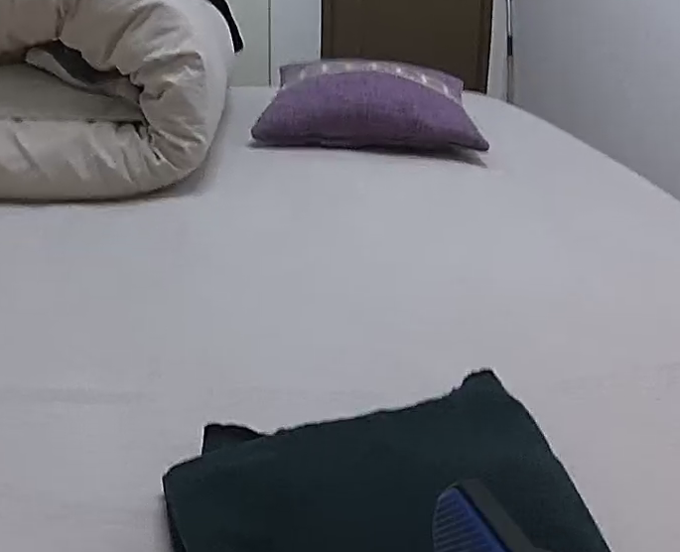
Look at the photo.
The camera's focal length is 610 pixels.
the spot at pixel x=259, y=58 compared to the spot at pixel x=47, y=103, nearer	The spot at pixel x=47, y=103
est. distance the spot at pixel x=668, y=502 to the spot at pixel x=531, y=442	4.6 inches
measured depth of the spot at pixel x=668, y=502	13.8 inches
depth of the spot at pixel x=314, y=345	19.3 inches
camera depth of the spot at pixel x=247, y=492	12.5 inches
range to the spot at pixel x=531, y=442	14.3 inches
